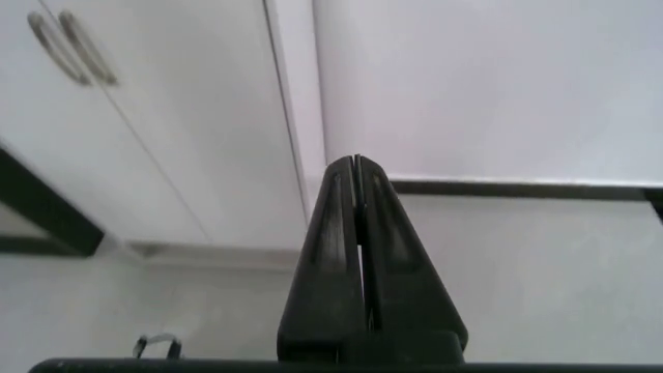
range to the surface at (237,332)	839 mm
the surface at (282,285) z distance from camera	891 mm
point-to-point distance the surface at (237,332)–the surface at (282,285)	156 mm
